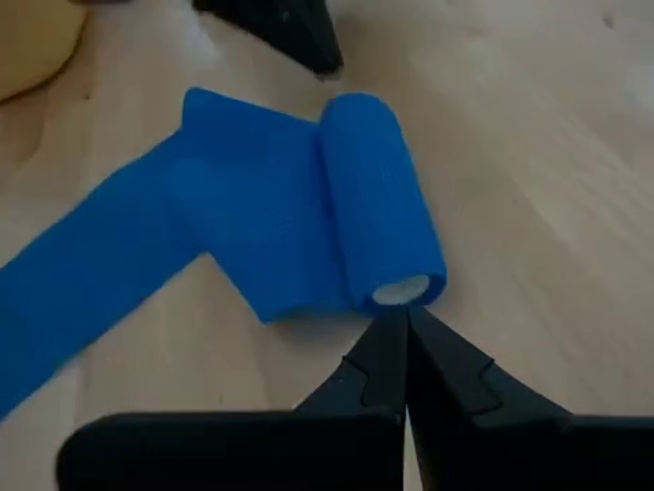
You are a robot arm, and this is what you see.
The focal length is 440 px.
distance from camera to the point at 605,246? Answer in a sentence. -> The distance from the camera to the point at 605,246 is 0.159 m.
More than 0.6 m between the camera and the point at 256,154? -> no
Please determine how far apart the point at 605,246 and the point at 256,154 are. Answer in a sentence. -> The distance separating the point at 605,246 and the point at 256,154 is roughly 0.176 m.
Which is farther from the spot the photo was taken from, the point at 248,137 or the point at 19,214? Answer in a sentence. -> In terms of distance to the camera, between the point at 248,137 and the point at 19,214 the larger belongs to the point at 19,214.
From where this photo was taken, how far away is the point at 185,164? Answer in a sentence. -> The point at 185,164 has a depth from the camera of 0.265 m.
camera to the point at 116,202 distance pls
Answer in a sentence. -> From the look of it, the point at 116,202 is 0.272 m from the camera.
